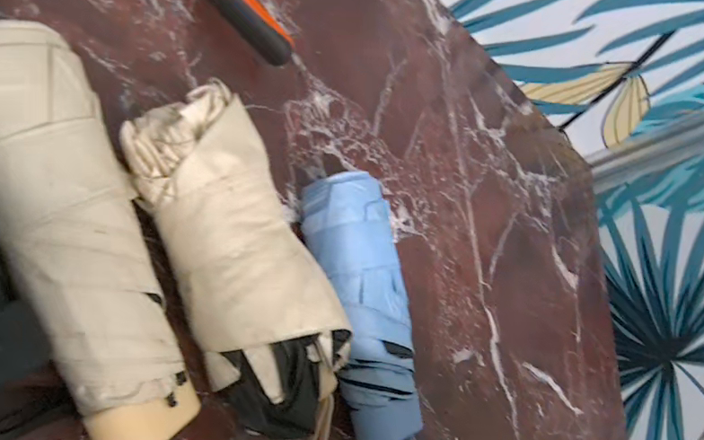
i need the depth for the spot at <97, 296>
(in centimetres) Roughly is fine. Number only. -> 22
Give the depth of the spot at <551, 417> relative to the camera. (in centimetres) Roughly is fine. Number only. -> 59
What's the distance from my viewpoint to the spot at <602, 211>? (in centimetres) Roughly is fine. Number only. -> 93
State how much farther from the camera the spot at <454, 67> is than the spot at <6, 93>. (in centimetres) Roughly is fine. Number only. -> 43
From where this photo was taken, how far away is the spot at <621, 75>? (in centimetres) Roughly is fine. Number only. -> 80
